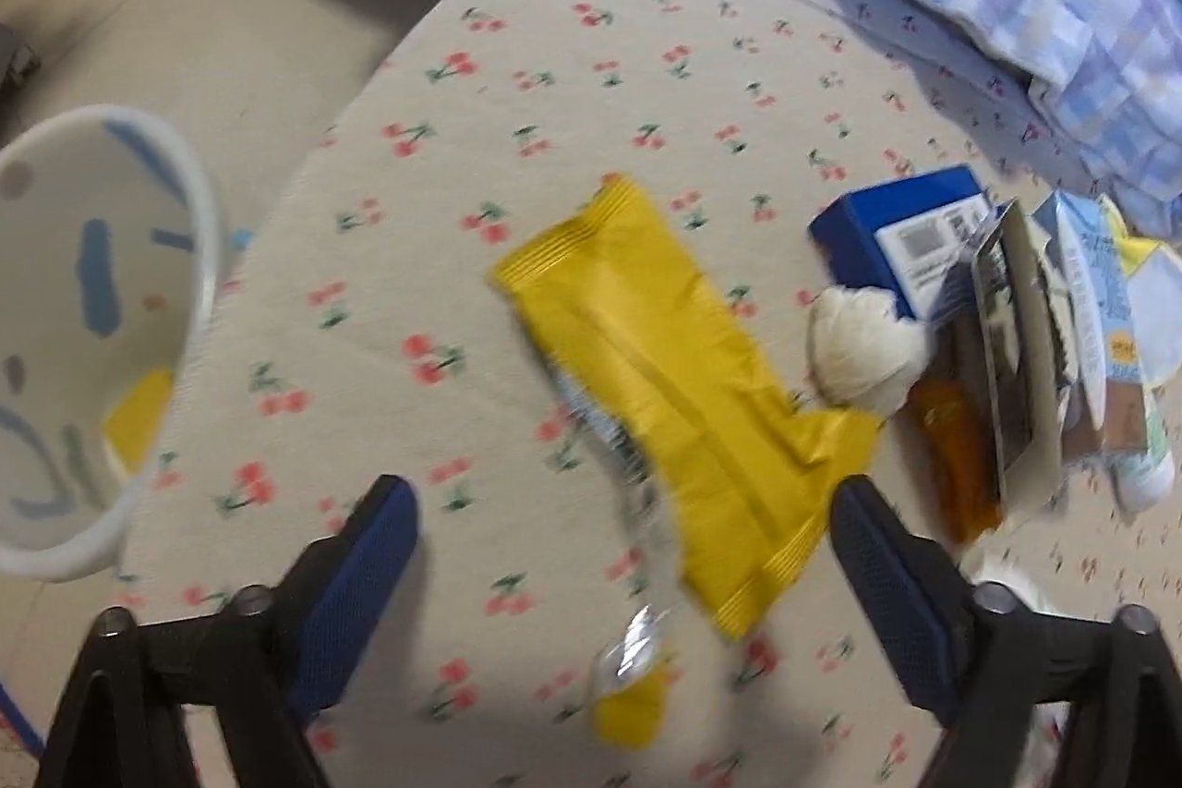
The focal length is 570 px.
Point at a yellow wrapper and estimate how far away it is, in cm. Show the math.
Location: (606, 290)
Edges: (565, 221), (815, 544)
Apparent span = sqrt((815 - 565)^2 + (544 - 221)^2) = 408 px
Actual span ≈ 12.9 cm
Distance from the camera = focal length * actual span / apparent span = 570 * 12.9 / 408 = 18.0 cm
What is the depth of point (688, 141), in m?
0.21
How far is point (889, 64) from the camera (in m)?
0.27
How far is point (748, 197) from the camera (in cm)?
20.9
